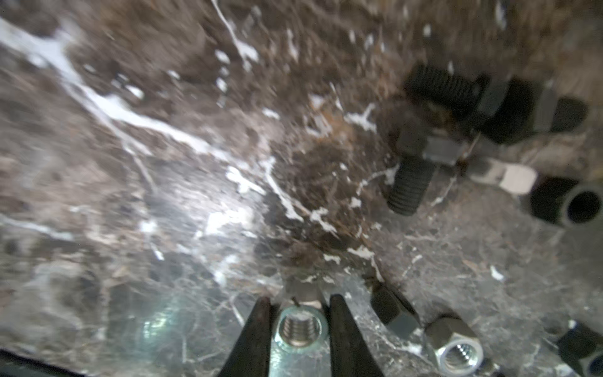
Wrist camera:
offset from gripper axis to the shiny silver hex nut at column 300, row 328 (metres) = 0.000 to the left, 0.003 down
